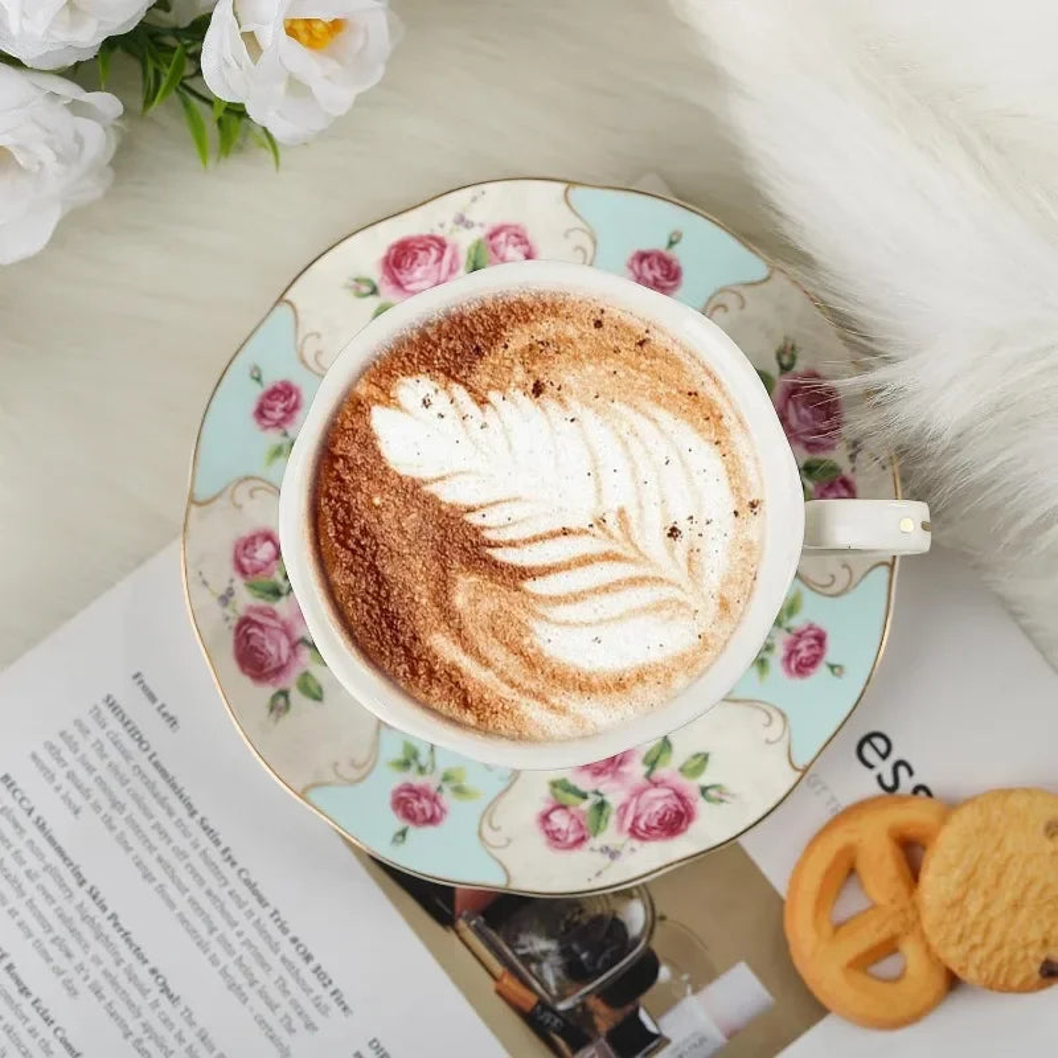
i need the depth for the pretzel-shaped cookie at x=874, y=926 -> The camera is 357 mm from the pretzel-shaped cookie at x=874, y=926.
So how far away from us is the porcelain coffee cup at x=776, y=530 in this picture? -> 318 mm from the camera.
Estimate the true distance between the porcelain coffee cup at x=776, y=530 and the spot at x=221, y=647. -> About 115 mm apart.
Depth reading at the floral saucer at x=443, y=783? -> Maybe 350 mm.
